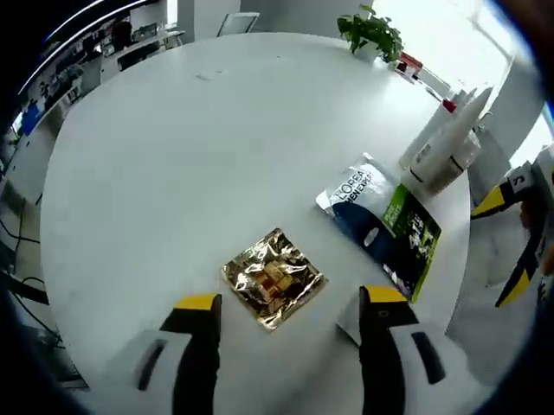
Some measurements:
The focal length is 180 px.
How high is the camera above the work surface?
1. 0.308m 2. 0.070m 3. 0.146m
3

